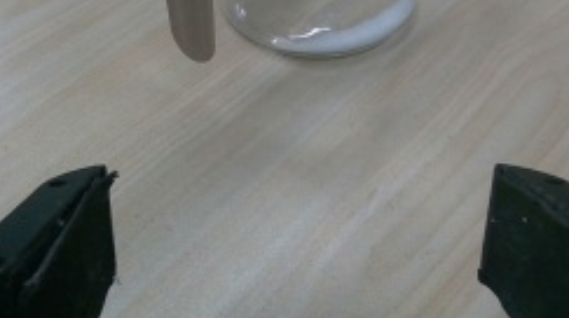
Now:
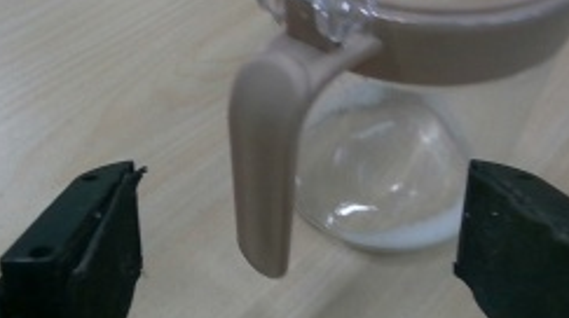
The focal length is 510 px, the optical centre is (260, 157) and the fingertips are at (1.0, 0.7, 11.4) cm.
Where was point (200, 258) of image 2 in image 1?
[146, 68]
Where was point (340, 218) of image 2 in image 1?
[277, 36]
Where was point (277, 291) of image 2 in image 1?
[213, 91]
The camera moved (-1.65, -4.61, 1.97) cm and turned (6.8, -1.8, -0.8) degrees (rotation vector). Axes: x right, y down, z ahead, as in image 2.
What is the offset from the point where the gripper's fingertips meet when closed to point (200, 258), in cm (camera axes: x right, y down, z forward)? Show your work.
In image 1: (146, 68)
Lens distortion: small
Corrected for the turn = (146, 68) rotated by (-6.8, 1.8, 0.8) degrees = (165, 128)
Disparity in y = 128 - 258 = -130 px
Pixels from centre = 128 - 157 = -29 px
Depth = (focal length * move down - pixels from centre * move ahead) / disparity = (510 * (-4.61) - (-29) * 1.97) / (-130) = (-2351.1 - (-57.13)) / (-130) = -2293.97 / (-130) = 17.6 cm
Right of the camera = (x - centre x) * depth / focal length = (200 - 260) * 17.6 / 510 = -2.1 cm
Down from the camera = (y - centre y) * depth / focal length = (258 - 157) * 17.6 / 510 = 3.5 cm
Offset = (right, down, depth) - fingertips = (-2.1, 3.5, 17.6) - (1.0, 0.7, 11.4) = (-3.1, 2.8, 6.2) cm
If I closed now, would that point be between the fingertips? no
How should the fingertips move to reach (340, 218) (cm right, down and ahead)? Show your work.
In image 1: (277, 36)
Lens distortion: small
Corrected for the turn = (277, 36) rotated by (-6.8, 1.8, 0.8) degrees = (294, 99)
Disparity in y = 99 - 218 = -119 px
Pixels from centre = 99 - 157 = -58 px
Depth = (focal length * move down - pixels from centre * move ahead) / disparity = (510 * (-4.61) - (-58) * 1.97) / (-119) = (-2351.1 - (-114.26)) / (-119) = -2236.84 / (-119) = 18.8 cm
Right of the camera = (x - centre x) * depth / focal length = (340 - 260) * 18.8 / 510 = 2.9 cm
Down from the camera = (y - centre y) * depth / focal length = (218 - 157) * 18.8 / 510 = 2.2 cm
Offset = (right, down, depth) - fingertips = (2.9, 2.2, 18.8) - (1.0, 0.7, 11.4) = (1.9, 1.5, 7.4) cm
If I closed now, would that point be between the fingertips? no
